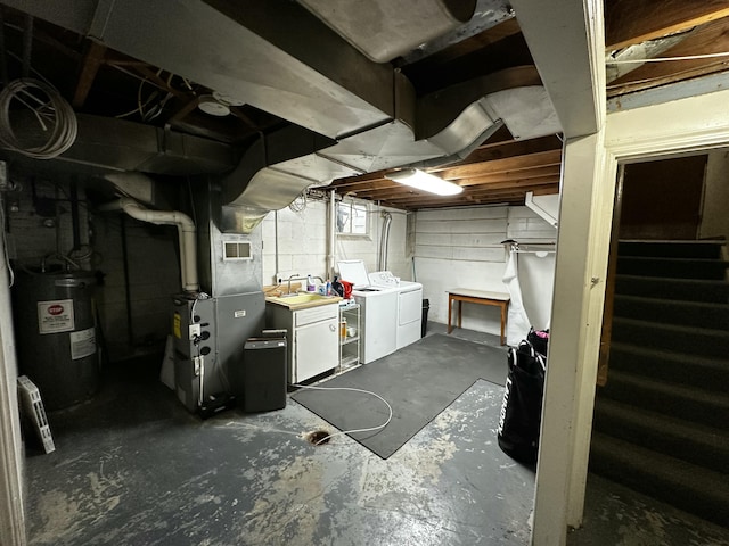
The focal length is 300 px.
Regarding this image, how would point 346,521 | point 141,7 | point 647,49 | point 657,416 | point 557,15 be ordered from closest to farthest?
point 557,15
point 141,7
point 647,49
point 346,521
point 657,416

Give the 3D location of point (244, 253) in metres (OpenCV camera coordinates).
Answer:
(-1.16, -0.19, 2.87)

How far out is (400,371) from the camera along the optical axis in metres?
3.55

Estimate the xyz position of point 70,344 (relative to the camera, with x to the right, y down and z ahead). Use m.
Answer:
(-2.51, 0.61, 2.53)

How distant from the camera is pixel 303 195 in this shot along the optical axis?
384 centimetres

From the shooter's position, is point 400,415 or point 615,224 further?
point 400,415

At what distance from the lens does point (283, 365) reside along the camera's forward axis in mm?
2643

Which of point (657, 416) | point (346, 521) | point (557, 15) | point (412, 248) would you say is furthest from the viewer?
point (412, 248)

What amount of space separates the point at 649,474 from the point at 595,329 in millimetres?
1238

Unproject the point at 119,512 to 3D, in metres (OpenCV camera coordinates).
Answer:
(-1.36, 1.32, 1.64)

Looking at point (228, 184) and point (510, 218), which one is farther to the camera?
point (510, 218)

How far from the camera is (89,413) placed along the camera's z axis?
2.53 m

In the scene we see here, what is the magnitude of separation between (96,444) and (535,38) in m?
3.28

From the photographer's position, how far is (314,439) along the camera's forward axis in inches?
90.4

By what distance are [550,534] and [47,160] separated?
11.2 ft

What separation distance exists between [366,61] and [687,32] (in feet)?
3.86

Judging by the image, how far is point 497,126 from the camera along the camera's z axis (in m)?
1.54

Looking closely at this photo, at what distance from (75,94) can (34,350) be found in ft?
7.07

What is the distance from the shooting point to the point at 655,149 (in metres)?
1.22

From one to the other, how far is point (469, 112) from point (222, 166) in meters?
1.90

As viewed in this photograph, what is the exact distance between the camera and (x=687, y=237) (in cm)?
334

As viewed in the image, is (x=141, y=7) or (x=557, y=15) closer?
(x=557, y=15)

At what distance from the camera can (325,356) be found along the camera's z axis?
10.7ft
